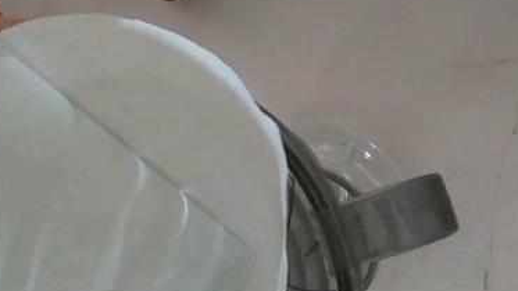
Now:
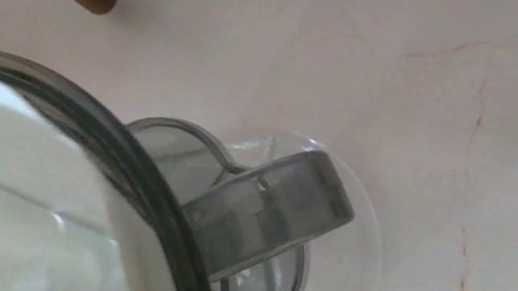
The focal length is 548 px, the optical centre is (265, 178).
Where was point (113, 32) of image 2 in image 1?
[176, 17]
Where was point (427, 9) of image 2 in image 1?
[476, 22]
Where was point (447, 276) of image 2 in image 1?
[473, 268]
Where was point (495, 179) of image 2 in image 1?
out of view
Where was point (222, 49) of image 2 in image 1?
[281, 42]
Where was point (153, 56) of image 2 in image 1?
[214, 43]
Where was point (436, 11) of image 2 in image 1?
[485, 25]
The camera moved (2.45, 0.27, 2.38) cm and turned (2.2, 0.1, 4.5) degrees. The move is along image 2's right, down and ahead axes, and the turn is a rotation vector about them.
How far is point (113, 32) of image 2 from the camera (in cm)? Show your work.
Same point in image 1: (176, 17)
Lens distortion: small
Without the rotation = (176, 17) rotated by (-2.2, -0.1, -4.5) degrees = (165, 47)
Disparity in x = 165 - 113 = 52 px
Pixels from centre = 165 - 265 = -100 px
Depth = (focal length * move right - pixels from centre * move ahead) / disparity = (548 * 2.45 - (-100) * 2.38) / 52 = (1342.6 - (-238)) / 52 = 1580.6 / 52 = 30.4 cm
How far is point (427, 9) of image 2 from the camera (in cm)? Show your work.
Same point in image 1: (476, 22)
Lens distortion: small
Without the rotation = (476, 22) rotated by (-2.2, -0.1, -4.5) degrees = (461, 29)
Disparity in x = 461 - 427 = 34 px
Pixels from centre = 461 - 265 = 196 px
Depth = (focal length * move right - pixels from centre * move ahead) / disparity = (548 * 2.45 - 196 * 2.38) / 34 = (1342.6 - 466.48) / 34 = 876.12 / 34 = 25.8 cm
